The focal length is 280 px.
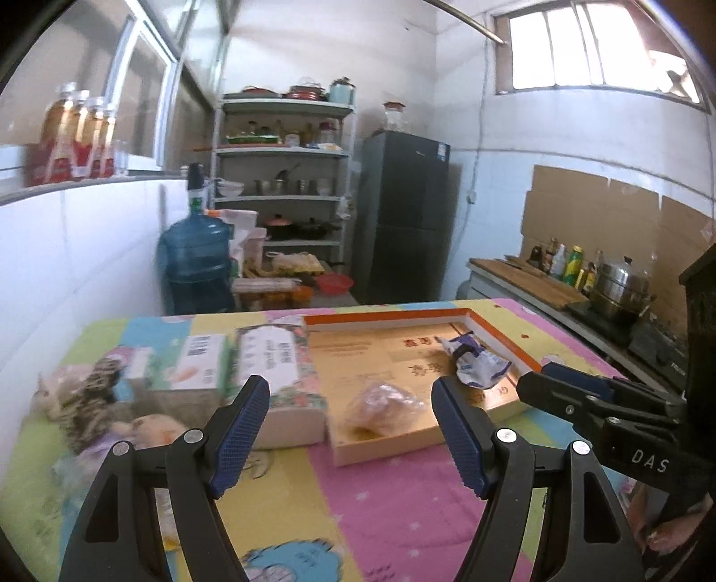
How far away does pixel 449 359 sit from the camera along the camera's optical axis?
374 millimetres

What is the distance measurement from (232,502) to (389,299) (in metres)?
2.14

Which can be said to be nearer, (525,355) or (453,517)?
(453,517)

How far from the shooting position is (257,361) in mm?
246

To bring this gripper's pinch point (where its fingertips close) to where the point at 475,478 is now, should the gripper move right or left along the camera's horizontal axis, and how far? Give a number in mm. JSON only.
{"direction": "right", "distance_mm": 37}

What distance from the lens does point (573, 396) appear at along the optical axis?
4.05 inches

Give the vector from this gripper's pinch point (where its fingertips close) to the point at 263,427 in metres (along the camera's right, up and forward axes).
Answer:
(-0.074, -0.066, 0.074)

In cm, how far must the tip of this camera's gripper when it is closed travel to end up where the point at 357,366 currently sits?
21.9

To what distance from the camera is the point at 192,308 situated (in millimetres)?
932

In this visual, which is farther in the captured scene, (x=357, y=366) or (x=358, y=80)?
(x=358, y=80)

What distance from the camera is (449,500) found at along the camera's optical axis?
18.1cm

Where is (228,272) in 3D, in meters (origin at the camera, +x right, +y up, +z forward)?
(-0.481, 0.130, 0.987)

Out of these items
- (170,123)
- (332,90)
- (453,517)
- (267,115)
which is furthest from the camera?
(267,115)

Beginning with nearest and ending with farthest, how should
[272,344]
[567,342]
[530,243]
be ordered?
[272,344], [567,342], [530,243]

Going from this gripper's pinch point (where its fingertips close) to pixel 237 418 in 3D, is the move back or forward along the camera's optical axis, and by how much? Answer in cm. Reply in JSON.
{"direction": "back", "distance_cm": 4.8}

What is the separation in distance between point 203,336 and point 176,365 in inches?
2.06

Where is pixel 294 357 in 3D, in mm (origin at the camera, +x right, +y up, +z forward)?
(-57, -50, 261)

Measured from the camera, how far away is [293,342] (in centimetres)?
28.6

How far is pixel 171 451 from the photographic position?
61 mm

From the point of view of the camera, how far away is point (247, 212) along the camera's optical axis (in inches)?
49.18

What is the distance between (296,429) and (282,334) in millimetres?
114

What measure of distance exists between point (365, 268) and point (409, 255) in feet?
1.22

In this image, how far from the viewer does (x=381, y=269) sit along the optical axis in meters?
2.11

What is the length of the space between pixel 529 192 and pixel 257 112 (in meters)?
2.07

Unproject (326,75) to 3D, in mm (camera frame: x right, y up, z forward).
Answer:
(-233, 1979, 1750)

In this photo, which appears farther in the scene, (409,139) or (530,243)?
(409,139)

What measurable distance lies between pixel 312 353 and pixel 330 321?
6.4 cm
